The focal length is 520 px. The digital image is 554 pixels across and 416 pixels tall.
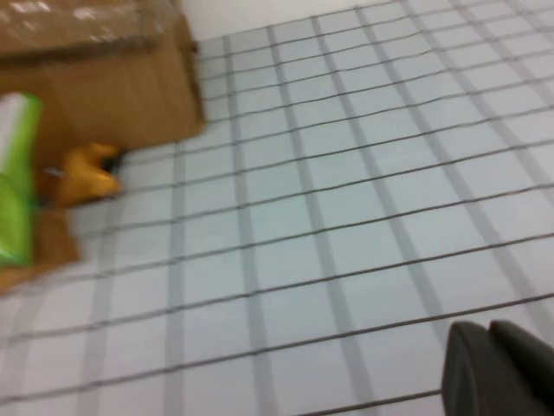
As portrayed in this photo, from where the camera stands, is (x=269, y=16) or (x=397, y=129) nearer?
(x=397, y=129)

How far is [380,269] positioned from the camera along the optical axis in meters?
0.325

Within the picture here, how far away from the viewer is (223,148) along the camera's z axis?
44.4 centimetres

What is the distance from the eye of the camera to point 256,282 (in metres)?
0.332

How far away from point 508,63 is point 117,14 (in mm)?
337

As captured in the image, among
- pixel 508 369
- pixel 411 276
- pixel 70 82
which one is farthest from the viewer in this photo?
pixel 70 82

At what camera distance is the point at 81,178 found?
39.1 cm

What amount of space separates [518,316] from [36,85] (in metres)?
0.361

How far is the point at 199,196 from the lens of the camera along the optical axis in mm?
402

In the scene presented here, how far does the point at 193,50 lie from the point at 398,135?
261 mm

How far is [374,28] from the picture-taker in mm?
569

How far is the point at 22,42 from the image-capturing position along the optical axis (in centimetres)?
36.3

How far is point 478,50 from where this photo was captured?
0.501 meters

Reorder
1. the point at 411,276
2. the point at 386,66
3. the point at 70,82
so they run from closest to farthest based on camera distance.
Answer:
the point at 411,276 → the point at 70,82 → the point at 386,66

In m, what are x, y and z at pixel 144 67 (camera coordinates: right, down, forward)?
(-0.099, -0.116, 0.402)

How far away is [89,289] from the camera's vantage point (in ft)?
1.147

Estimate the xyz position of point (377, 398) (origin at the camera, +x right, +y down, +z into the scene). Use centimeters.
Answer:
(5.2, 9.0, 26.6)

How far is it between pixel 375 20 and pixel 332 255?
0.349 m

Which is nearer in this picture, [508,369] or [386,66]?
[508,369]

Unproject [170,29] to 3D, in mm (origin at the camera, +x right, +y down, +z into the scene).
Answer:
(-76, -140, 388)

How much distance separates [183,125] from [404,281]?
0.777ft

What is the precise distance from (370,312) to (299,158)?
16.0 cm

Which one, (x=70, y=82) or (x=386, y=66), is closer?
(x=70, y=82)
